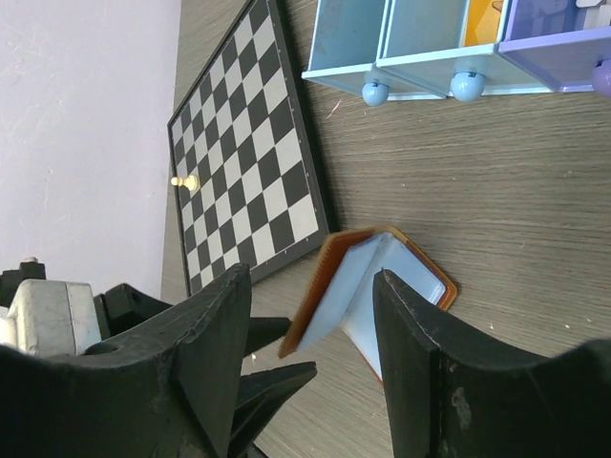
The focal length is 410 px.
Q: Which object, the point at [336, 315] or the point at [389, 72], has more distance to the camera?
A: The point at [336, 315] lies farther out.
Q: Which is farther out, the point at [380, 144] or the point at [480, 25]?
A: Probably the point at [380, 144].
Q: depth of the point at [8, 265]
(in centimetres)
A: The point at [8, 265] sits about 66.5cm away.
